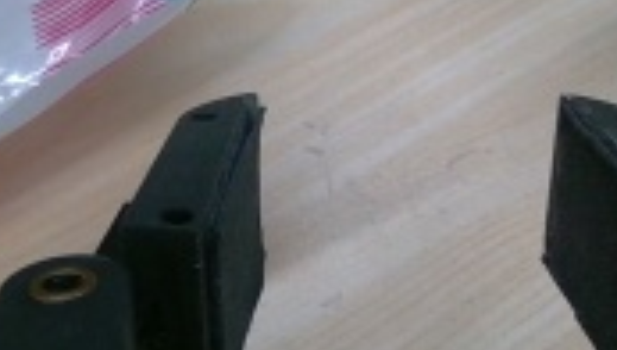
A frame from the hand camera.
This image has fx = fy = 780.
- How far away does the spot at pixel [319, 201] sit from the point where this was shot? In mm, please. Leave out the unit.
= 168
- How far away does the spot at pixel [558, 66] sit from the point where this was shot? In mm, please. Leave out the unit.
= 197
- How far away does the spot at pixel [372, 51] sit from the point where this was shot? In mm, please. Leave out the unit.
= 194
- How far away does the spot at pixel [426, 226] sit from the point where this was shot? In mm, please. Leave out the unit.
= 167
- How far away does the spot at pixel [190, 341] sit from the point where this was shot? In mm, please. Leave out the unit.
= 81
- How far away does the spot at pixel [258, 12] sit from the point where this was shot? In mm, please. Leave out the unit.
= 198
